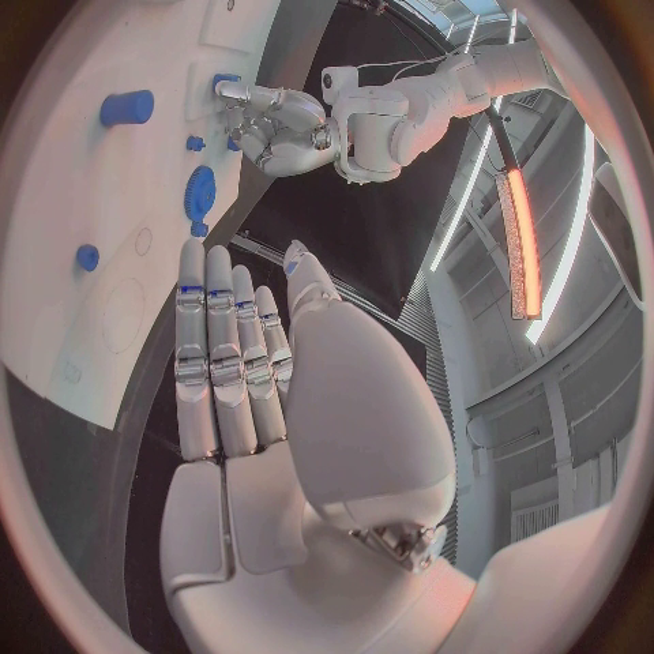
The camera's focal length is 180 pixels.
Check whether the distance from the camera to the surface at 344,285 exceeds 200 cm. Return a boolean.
False

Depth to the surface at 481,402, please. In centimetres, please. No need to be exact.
132

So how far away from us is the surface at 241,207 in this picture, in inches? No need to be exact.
16

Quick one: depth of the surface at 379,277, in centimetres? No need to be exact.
127

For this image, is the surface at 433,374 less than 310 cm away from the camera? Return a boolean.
True

